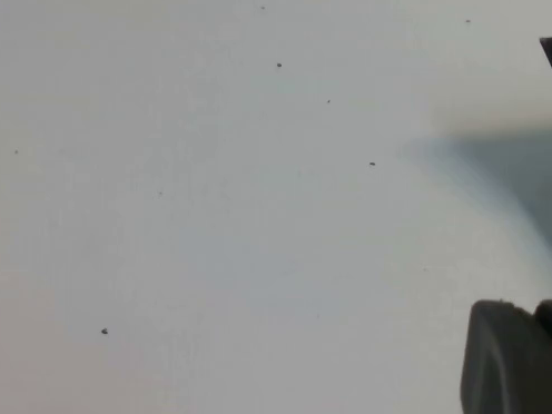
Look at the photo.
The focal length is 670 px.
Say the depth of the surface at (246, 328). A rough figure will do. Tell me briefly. Close to 308 mm.
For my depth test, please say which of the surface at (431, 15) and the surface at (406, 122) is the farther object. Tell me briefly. The surface at (431, 15).
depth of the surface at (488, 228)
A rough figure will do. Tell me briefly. Its depth is about 338 mm.
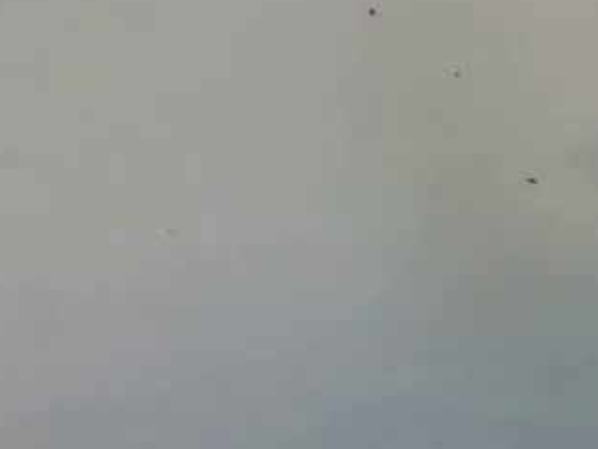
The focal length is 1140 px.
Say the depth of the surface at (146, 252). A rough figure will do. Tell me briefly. Close to 379 mm.
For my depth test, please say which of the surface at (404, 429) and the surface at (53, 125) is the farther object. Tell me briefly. The surface at (53, 125).
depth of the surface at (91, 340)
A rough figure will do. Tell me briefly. Its depth is about 352 mm.
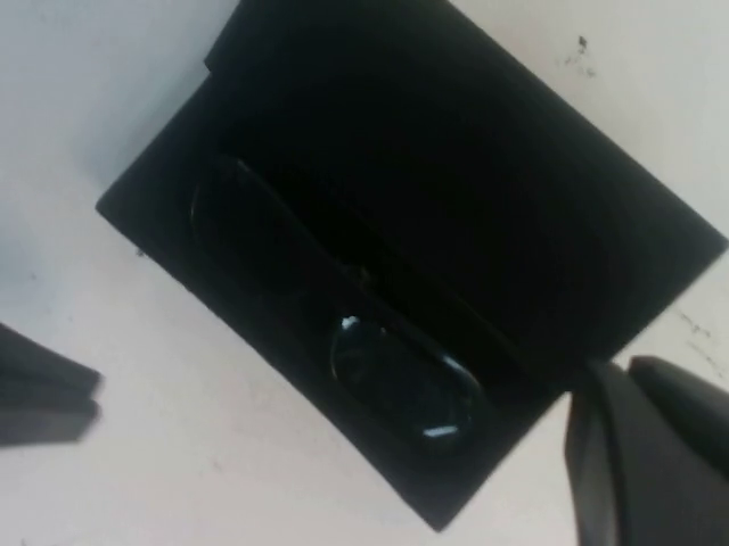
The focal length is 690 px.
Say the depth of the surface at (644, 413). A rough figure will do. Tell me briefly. Close to 90 mm.
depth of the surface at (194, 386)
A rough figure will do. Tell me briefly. Its depth is about 275 mm.
